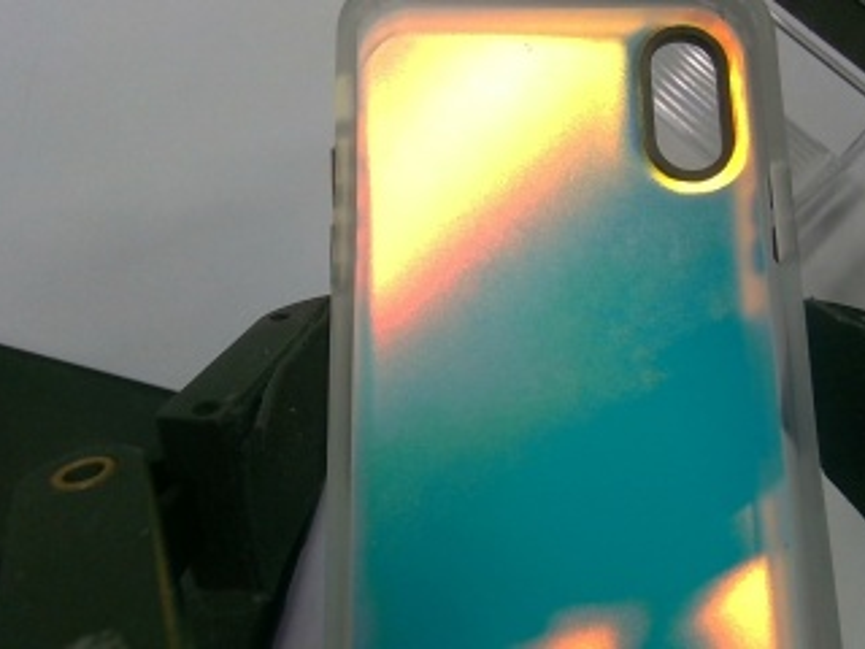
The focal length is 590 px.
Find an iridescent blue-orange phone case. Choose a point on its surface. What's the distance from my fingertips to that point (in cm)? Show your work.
Where the fingertips would meet: at (558, 335), depth ≈ 11.2 cm
Iridescent blue-orange phone case: at (569, 352), depth ≈ 8.1 cm
Ahead = object depth - fingertip depth = 8.1 - 11.2 = -3.1 cm
Right of the fingertips ≈ -0.1 cm
Down from the fingertips ≈ 0.2 cm
Straight-line distance = √(ahead² + right² + down²) = √((-3.1)² + (-0.1)² + 0.2²) = 3.1 cm
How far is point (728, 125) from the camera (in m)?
0.08
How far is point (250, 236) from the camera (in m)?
0.20
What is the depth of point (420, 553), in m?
0.08
